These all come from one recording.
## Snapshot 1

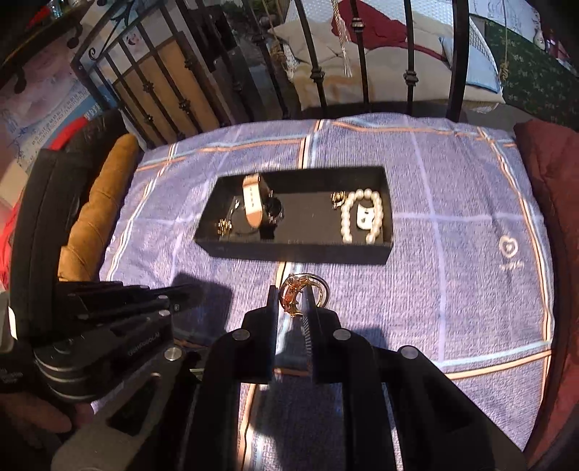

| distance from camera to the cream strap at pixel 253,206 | 0.211 m |
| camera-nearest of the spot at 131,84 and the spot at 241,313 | The spot at 241,313 |
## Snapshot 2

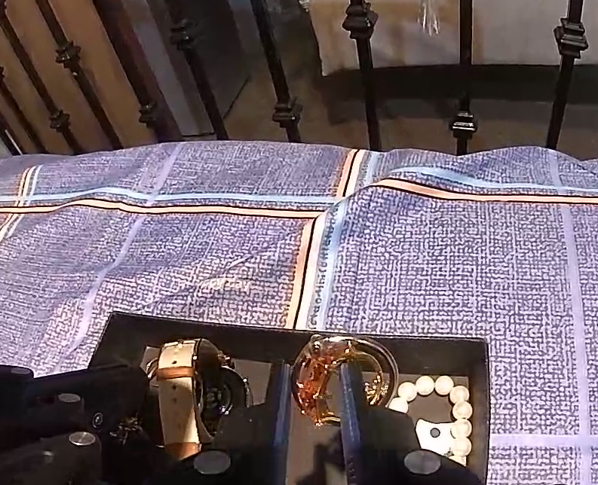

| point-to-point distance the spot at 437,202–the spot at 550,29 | 0.750 m |
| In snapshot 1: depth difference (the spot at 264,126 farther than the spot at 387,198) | 0.185 m |
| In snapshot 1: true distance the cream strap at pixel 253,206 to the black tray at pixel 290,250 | 0.055 m |
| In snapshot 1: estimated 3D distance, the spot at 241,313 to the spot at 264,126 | 0.329 m |
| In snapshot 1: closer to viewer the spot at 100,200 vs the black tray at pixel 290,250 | The black tray at pixel 290,250 |
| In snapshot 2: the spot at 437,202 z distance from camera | 0.293 m |
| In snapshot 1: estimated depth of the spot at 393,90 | 0.743 m |
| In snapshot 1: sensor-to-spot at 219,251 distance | 0.235 m |
